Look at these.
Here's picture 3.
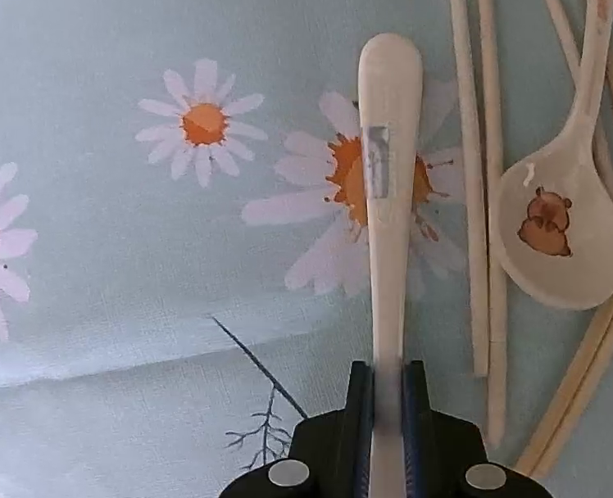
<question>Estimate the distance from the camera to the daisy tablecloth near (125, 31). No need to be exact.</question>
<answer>0.14 m</answer>
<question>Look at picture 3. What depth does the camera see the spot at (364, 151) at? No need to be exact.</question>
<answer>0.13 m</answer>
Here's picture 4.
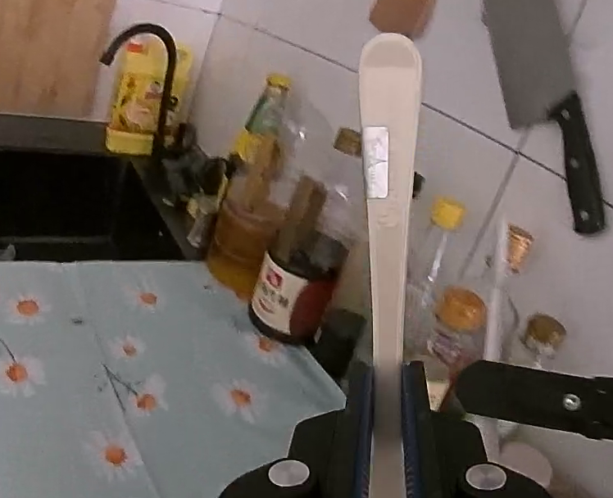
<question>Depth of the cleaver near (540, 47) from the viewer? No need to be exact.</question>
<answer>0.41 m</answer>
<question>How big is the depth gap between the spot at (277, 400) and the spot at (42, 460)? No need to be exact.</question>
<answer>0.16 m</answer>
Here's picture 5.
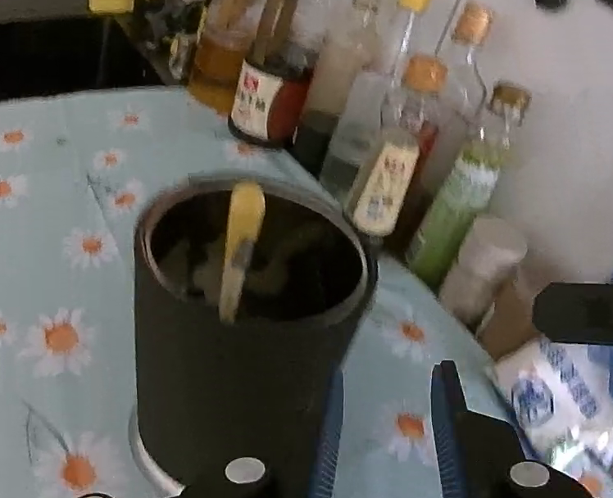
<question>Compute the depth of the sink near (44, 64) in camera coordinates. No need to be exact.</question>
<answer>0.89 m</answer>
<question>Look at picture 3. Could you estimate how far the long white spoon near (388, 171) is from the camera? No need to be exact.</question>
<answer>0.13 m</answer>
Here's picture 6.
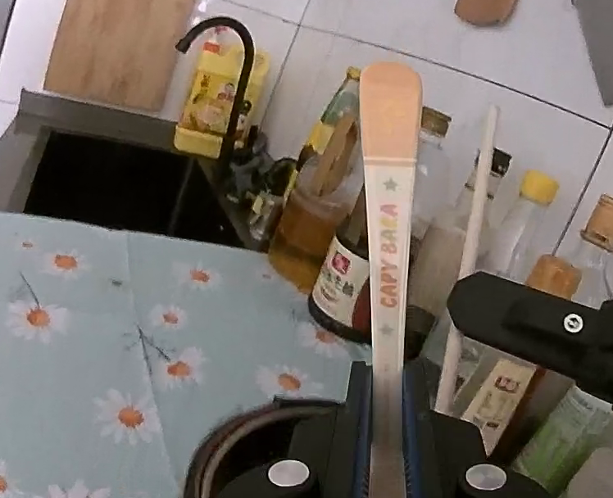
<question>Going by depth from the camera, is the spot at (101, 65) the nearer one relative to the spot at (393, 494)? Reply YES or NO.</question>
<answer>NO</answer>
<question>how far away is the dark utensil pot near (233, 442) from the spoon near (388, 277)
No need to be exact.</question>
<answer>0.07 m</answer>
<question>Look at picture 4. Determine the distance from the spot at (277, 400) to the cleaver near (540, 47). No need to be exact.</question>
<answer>0.44 m</answer>
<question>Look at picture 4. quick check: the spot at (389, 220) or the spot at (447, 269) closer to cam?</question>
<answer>the spot at (389, 220)</answer>
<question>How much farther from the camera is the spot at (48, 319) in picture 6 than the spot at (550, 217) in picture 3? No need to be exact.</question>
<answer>0.27 m</answer>
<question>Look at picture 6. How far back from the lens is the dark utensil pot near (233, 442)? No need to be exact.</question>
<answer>0.14 m</answer>
